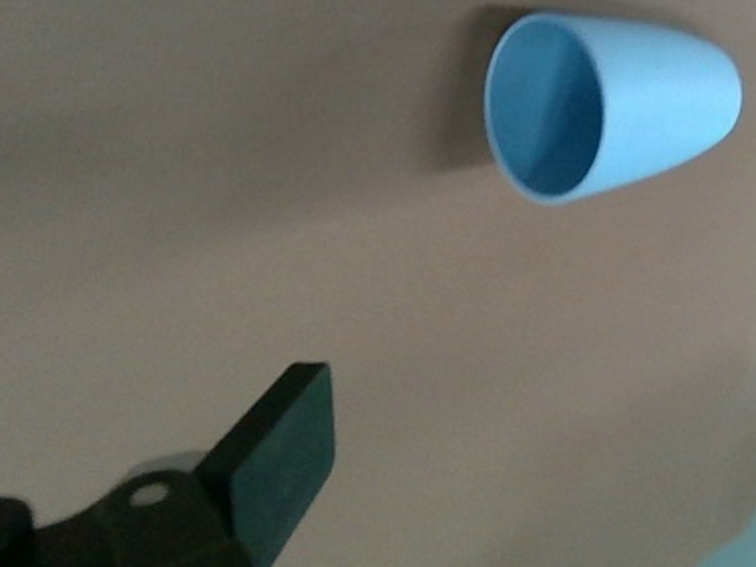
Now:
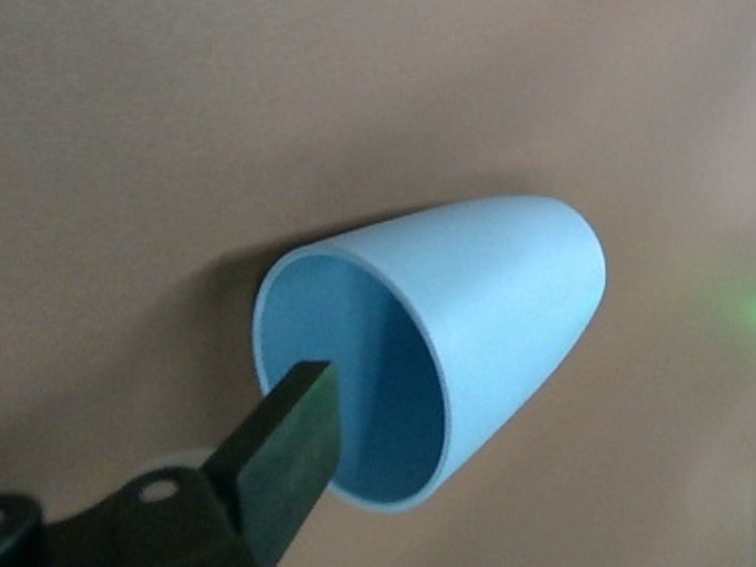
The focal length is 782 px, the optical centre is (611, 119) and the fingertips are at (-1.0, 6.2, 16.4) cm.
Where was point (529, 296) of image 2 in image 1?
[678, 104]
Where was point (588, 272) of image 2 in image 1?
[726, 107]
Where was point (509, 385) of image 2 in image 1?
[644, 157]
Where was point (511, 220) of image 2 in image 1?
[684, 48]
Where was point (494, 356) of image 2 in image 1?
[639, 132]
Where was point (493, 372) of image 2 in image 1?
[635, 143]
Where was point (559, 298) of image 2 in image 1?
[699, 116]
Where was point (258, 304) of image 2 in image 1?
[500, 42]
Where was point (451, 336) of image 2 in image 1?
[617, 103]
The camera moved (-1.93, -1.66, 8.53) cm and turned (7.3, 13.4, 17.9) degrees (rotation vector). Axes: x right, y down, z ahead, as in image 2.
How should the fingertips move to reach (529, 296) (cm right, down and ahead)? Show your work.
Match in image 1: (678, 104)
Lens distortion: small
Corrected for the turn = (678, 104) rotated by (-7.3, -13.4, -17.9) degrees = (504, 212)
Parallax in y = 212 - 296 = -84 px
Pixels from centre = 212 - 119 = 93 px
Depth = (focal length * move down - pixels from centre * move ahead) / parallax = (782 * (-1.66) - 93 * 8.53) / (-84) = (-1298.12 - 793.29) / (-84) = -2091.41 / (-84) = 24.9 cm
Right of the camera = (x - centre x) * depth / focal length = (529 - 611) * 24.9 / 782 = -2.6 cm
Down from the camera = (y - centre y) * depth / focal length = (296 - 119) * 24.9 / 782 = 5.6 cm
Offset = (right, down, depth) - fingertips = (-2.6, 5.6, 24.9) - (-1.0, 6.2, 16.4) = (-1.6, -0.6, 8.5) cm
Between the fingers? no
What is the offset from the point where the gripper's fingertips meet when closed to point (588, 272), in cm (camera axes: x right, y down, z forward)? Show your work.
Match in image 1: (726, 107)
Lens distortion: small
Corrected for the turn = (726, 107) rotated by (-7.3, -13.4, -17.9) degrees = (551, 199)
Parallax in y = 199 - 272 = -73 px
Pixels from centre = 199 - 119 = 80 px
Depth = (focal length * move down - pixels from centre * move ahead) / parallax = (782 * (-1.66) - 80 * 8.53) / (-73) = (-1298.12 - 682.4) / (-73) = -1980.52 / (-73) = 27.1 cm
Right of the camera = (x - centre x) * depth / focal length = (588 - 611) * 27.1 / 782 = -0.8 cm
Down from the camera = (y - centre y) * depth / focal length = (272 - 119) * 27.1 / 782 = 5.3 cm
Offset = (right, down, depth) - fingertips = (-0.8, 5.3, 27.1) - (-1.0, 6.2, 16.4) = (0.2, -0.9, 10.7) cm
Between the fingers? no
